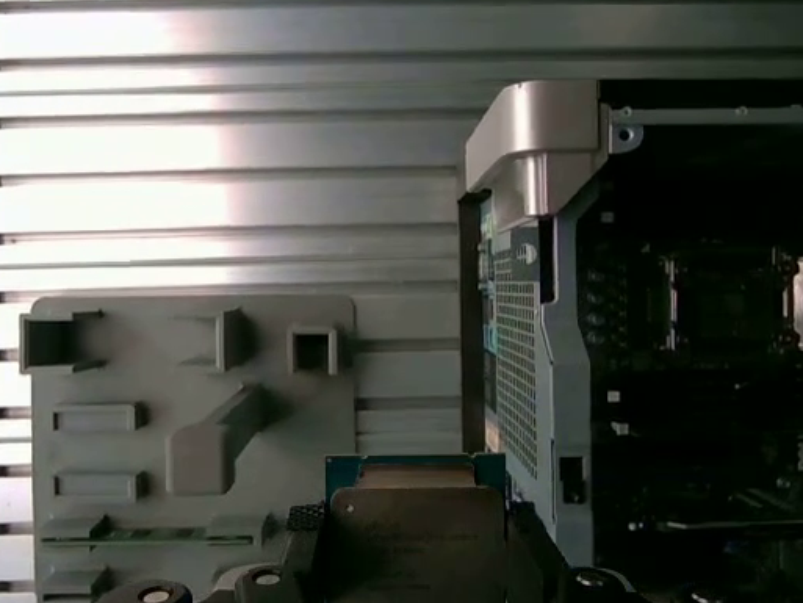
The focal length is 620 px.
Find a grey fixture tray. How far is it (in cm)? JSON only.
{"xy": [132, 376], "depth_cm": 41.8}
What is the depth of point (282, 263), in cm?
42.7
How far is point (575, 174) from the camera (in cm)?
26.1
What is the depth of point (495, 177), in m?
0.329
